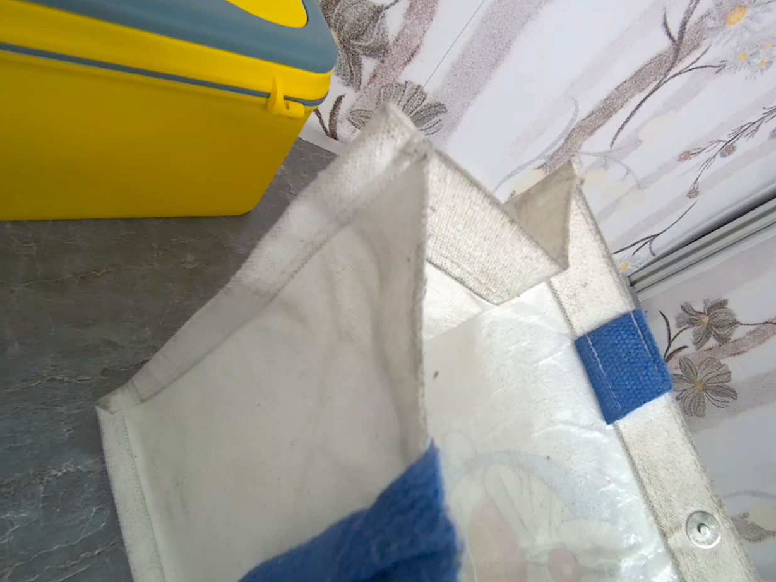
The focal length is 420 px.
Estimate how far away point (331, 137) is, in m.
0.367
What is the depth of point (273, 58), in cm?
20.7
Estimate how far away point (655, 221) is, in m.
0.724
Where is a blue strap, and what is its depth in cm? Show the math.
Location: (620, 355)
Opposite edges: (590, 380), (658, 351)
Span in the image = √((658 − 590)² + (380 − 351)²) = 74 px
True span ≈ 3.4 cm
Distance from the camera = focal length × true span / span in the image = 420 × 3.4 / 74 = 19.3 cm
